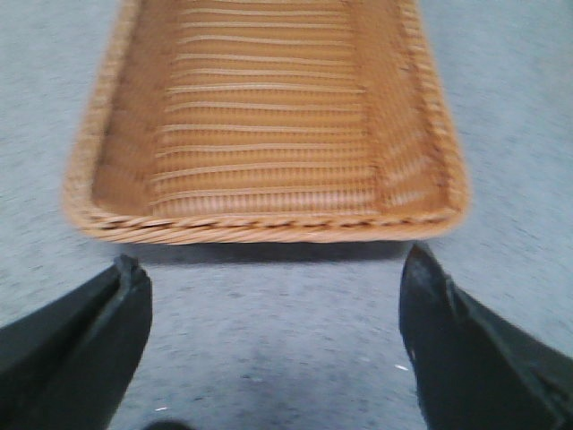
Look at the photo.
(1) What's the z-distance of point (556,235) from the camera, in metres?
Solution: 0.340 metres.
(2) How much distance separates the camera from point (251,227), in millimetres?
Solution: Around 247 millimetres.
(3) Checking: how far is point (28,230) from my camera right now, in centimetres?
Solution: 31.0 centimetres from the camera.
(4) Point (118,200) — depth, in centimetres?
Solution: Depth: 27.9 centimetres.
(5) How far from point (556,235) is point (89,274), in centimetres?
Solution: The distance is about 34.2 centimetres.
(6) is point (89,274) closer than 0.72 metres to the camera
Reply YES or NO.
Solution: YES.
